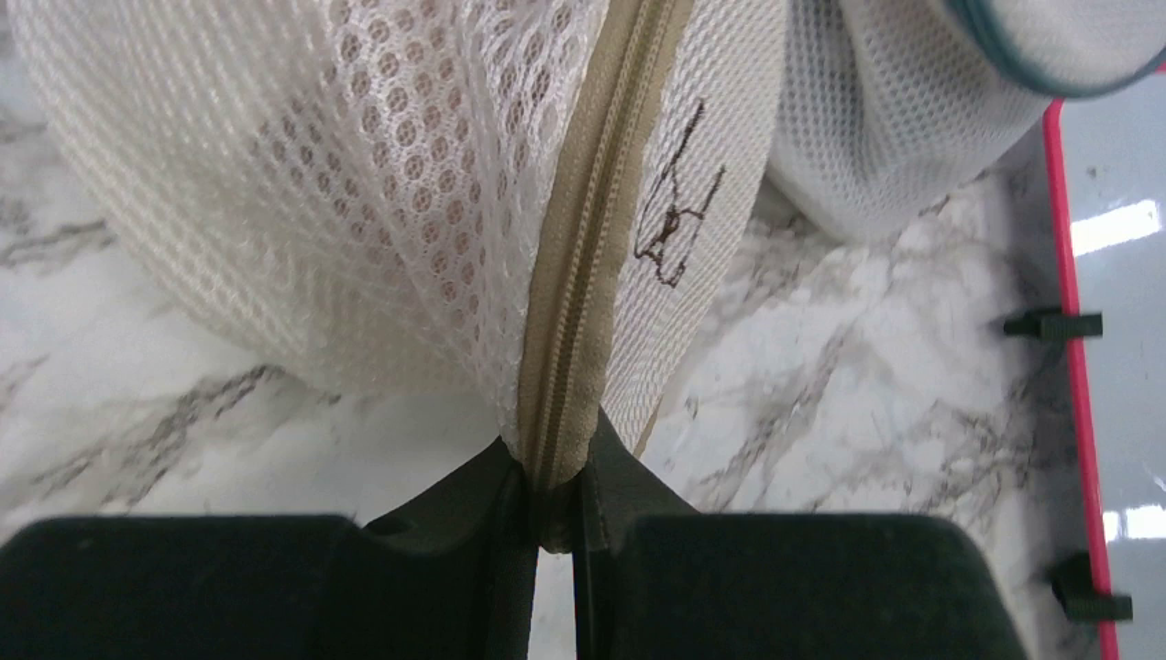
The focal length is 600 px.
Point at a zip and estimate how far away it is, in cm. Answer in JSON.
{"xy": [605, 182], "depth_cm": 8.4}
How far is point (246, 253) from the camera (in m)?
0.127
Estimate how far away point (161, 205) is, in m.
0.126
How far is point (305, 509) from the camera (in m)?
0.177
